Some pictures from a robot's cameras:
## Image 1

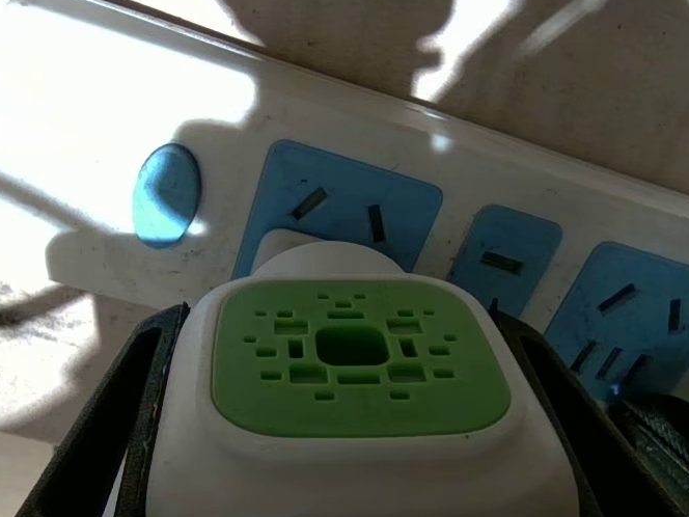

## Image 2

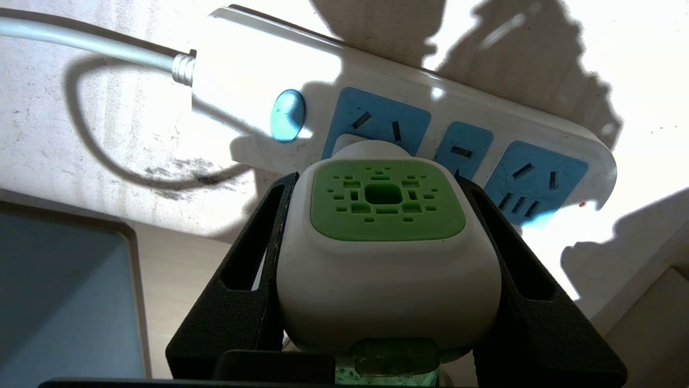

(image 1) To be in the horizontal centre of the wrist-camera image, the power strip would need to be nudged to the right.
